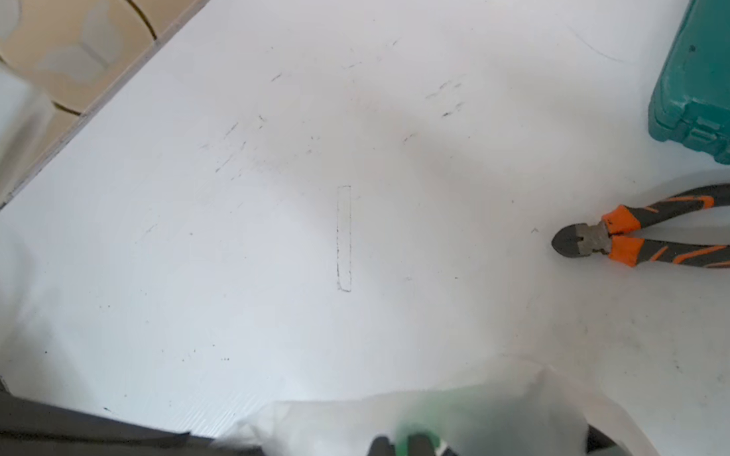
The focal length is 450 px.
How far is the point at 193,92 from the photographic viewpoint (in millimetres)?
481

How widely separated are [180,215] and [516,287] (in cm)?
31.2

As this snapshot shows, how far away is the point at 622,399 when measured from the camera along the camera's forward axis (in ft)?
0.982

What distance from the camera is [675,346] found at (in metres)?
0.300

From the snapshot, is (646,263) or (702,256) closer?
(702,256)

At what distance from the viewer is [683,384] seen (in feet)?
0.961

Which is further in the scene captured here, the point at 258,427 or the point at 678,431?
the point at 678,431

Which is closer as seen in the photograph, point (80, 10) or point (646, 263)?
point (646, 263)

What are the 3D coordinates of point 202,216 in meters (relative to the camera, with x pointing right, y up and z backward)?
(-0.150, 0.011, -0.430)

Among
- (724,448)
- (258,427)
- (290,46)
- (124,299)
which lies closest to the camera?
(258,427)

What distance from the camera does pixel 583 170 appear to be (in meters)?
0.352

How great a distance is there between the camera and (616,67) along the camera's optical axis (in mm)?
371

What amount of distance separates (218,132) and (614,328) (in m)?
0.390

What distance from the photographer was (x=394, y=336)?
352 mm

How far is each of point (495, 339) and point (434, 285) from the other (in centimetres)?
6.0

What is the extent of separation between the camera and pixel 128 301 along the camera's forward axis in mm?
420

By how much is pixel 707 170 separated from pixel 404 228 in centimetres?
24.1

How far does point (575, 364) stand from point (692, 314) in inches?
3.48

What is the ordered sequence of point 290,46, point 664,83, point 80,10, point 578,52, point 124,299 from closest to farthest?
point 664,83, point 578,52, point 124,299, point 290,46, point 80,10

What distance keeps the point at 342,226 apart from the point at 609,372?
0.755ft

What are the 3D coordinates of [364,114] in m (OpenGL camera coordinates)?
(0.002, 0.102, -0.420)

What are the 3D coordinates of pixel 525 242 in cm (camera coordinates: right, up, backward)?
(12.9, -1.0, -34.7)

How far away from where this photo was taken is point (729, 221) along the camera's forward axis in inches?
12.34
